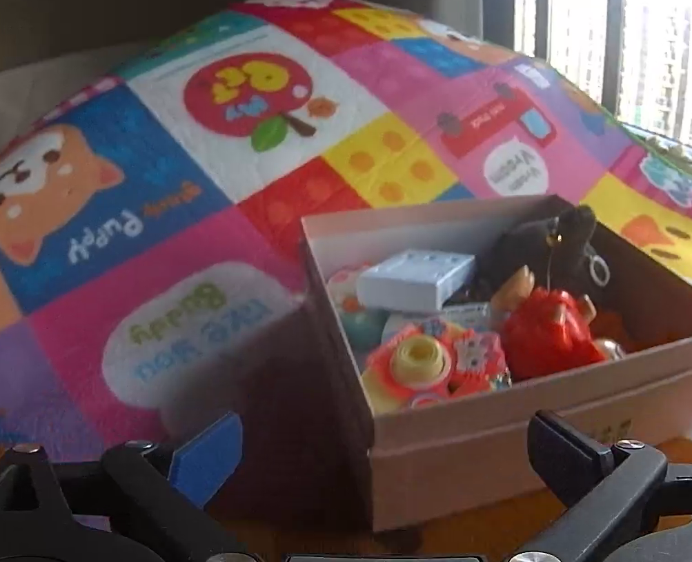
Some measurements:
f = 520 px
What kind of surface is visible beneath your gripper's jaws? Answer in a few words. A brown, wooden-looking surface
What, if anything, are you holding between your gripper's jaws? I'm not holding anything; my jaws are open and empty.
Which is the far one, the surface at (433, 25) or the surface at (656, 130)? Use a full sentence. Seen from the camera, of the surface at (433, 25) and the surface at (656, 130) the further one is the surface at (656, 130).
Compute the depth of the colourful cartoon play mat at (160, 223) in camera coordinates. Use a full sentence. The colourful cartoon play mat at (160, 223) is at a depth of 0.388 metres.
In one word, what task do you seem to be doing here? Tidying
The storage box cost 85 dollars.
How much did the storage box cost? The storage box cost 85 dollars.
